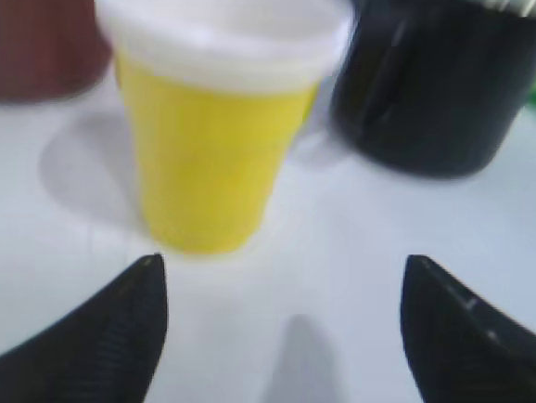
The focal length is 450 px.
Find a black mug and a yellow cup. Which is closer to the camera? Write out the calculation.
Black mug: at (440, 79), depth ≈ 19.1 cm
Yellow cup: at (218, 152), depth ≈ 13.2 cm
Depths: 13.2 < 19.1
Closer to the camera: yellow cup
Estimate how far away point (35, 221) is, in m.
0.168
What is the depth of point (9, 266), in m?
0.151
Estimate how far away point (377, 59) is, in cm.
18.5
